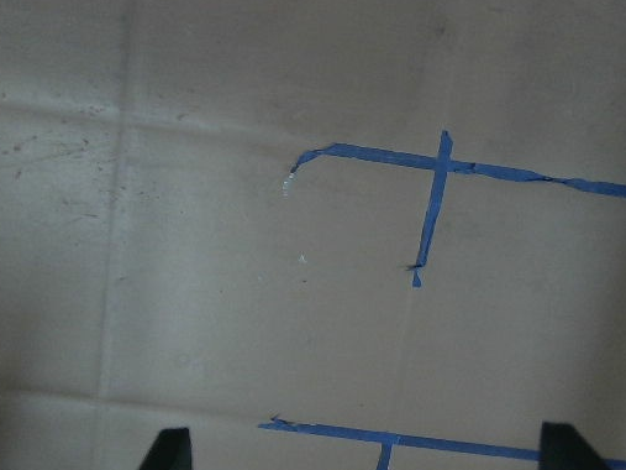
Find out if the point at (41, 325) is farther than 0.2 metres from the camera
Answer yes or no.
Yes

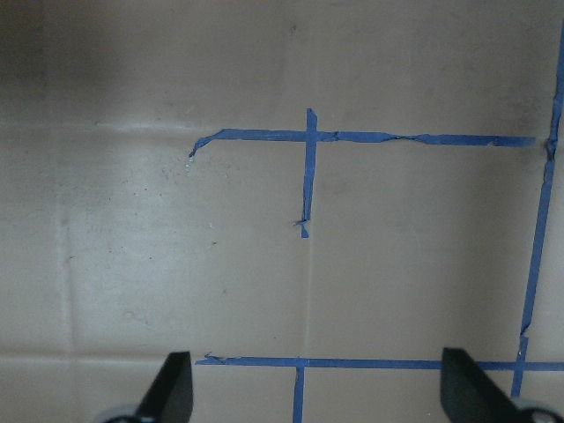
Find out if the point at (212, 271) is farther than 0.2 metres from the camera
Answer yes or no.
Yes

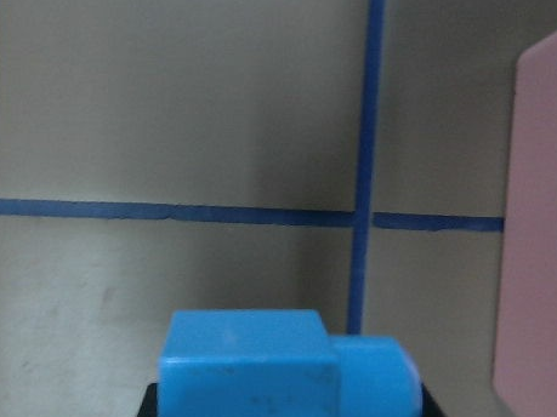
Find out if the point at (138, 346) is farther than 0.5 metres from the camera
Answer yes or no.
No

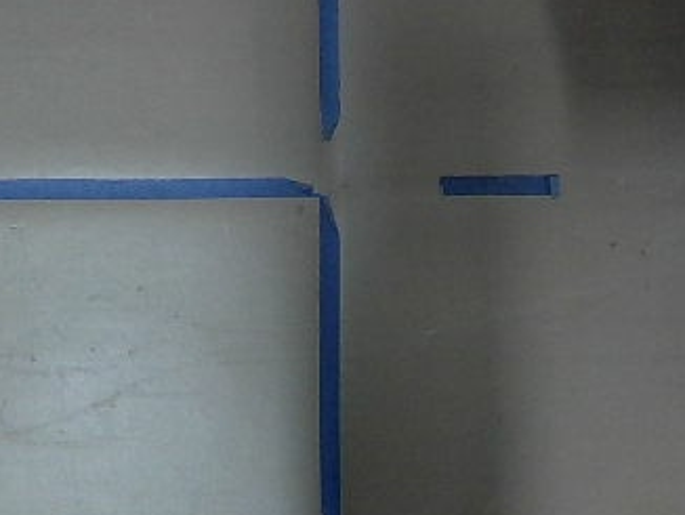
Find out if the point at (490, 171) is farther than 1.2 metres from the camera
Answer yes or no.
No

